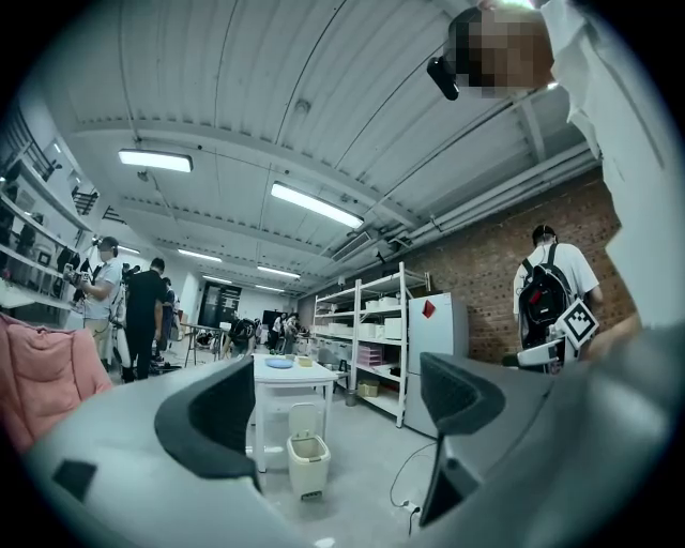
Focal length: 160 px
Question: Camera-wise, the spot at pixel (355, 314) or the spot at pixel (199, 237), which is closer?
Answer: the spot at pixel (355, 314)

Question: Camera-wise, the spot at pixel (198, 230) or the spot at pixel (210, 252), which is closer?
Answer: the spot at pixel (198, 230)

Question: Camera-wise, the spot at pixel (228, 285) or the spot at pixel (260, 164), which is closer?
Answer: the spot at pixel (260, 164)

